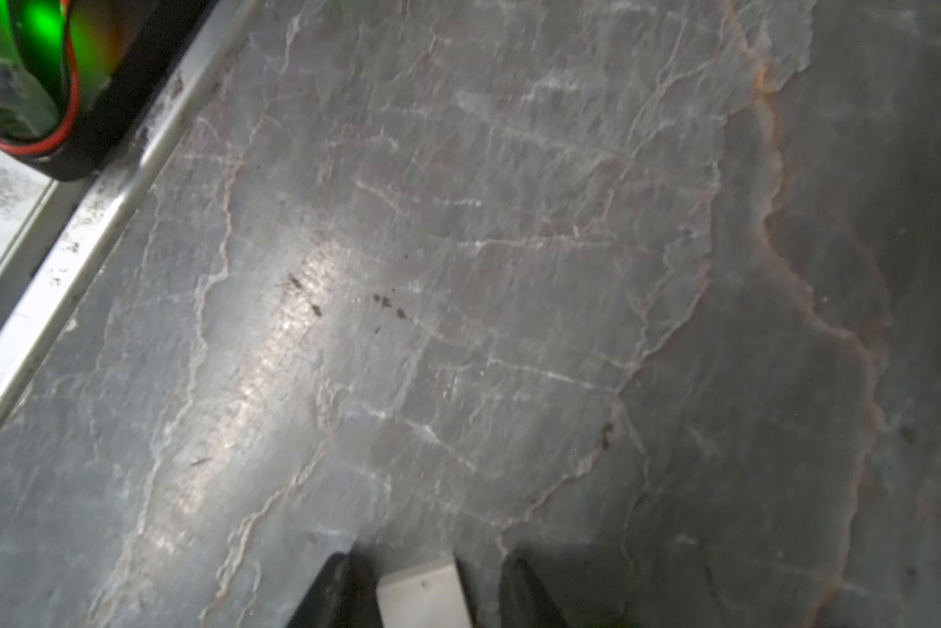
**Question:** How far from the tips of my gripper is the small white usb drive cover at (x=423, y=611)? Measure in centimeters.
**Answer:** 0.7 centimeters.

